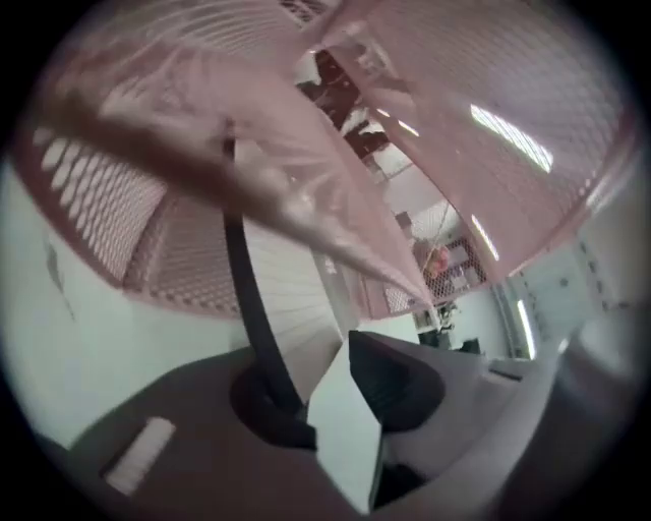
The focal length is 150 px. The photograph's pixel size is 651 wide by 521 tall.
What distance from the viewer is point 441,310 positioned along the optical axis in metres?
2.548

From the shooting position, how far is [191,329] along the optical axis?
57 mm
